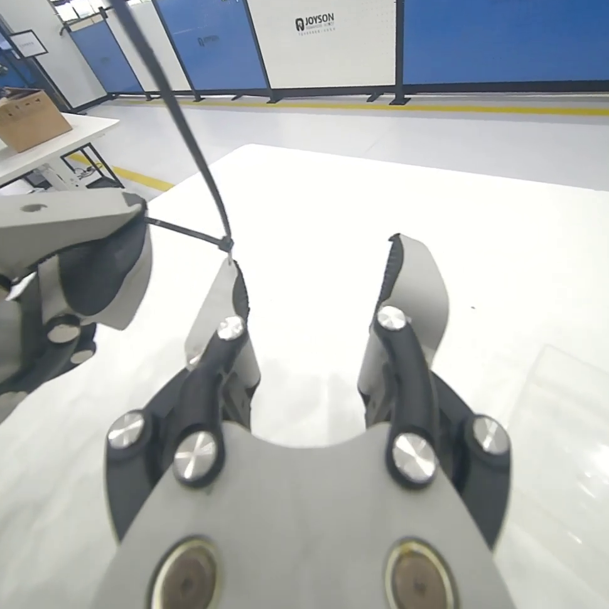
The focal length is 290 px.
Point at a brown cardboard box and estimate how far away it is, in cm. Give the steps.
Position in the image: (27, 118)
Edges: (0, 138), (51, 100)
Apparent size = √((51 − 0)² + (138 − 100)²) = 64 px
Real size ≈ 25.4 cm
Distance = focal length × real size ÷ apparent size = 290 × 25.4 ÷ 64 = 115.1 cm
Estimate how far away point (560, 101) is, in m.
1.715
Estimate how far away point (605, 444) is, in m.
0.180
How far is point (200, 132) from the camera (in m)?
2.597
